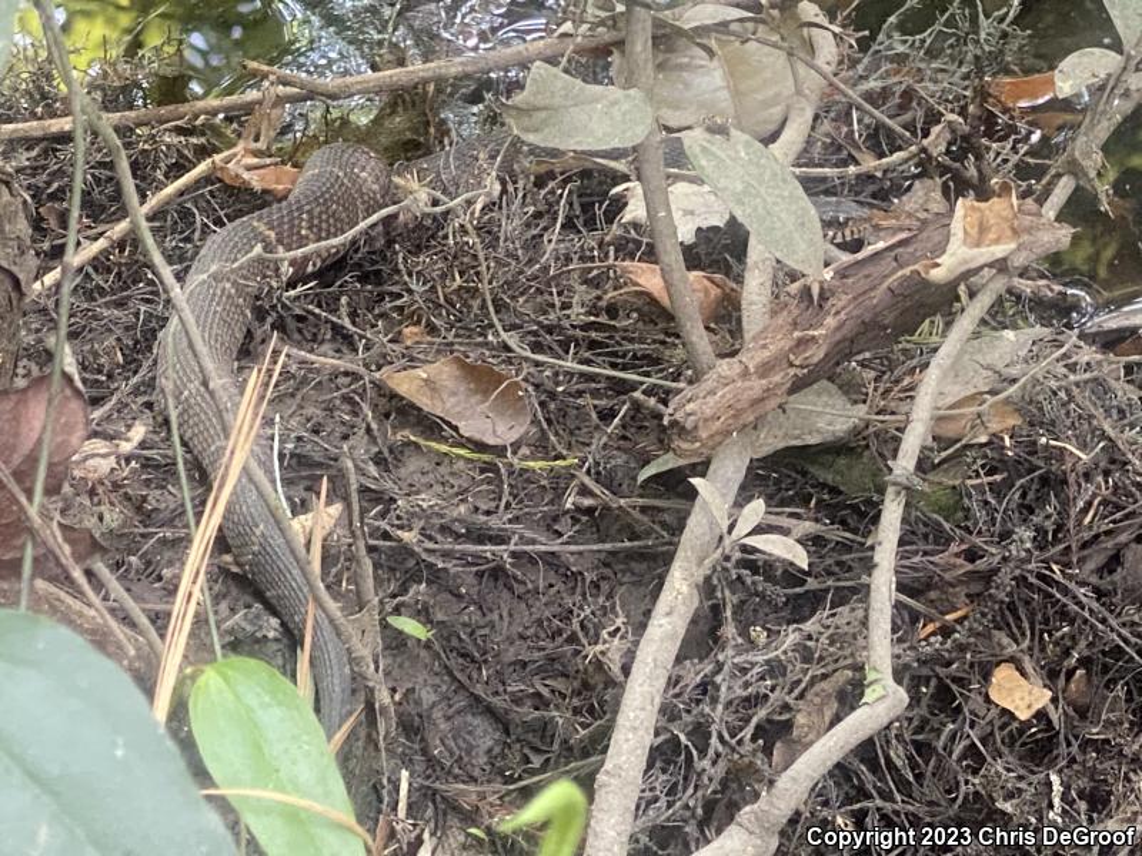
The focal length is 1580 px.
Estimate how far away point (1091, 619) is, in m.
0.83
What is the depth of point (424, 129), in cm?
130.3
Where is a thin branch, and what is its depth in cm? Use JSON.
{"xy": [126, 221], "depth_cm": 98.3}
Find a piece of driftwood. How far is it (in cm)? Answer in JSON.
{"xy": [835, 328], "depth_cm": 78.7}
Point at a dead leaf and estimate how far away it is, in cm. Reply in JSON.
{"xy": [467, 398], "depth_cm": 93.8}
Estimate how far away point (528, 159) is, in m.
1.15
